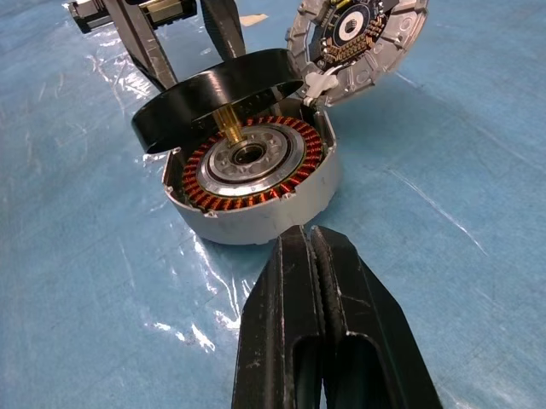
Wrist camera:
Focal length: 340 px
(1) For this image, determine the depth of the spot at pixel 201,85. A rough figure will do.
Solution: around 13 centimetres
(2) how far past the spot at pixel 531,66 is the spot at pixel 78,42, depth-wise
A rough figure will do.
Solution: around 17 centimetres
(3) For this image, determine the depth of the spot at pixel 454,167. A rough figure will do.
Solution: around 19 centimetres
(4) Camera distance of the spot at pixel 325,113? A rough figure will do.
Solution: around 18 centimetres
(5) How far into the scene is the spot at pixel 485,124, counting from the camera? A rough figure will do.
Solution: around 20 centimetres
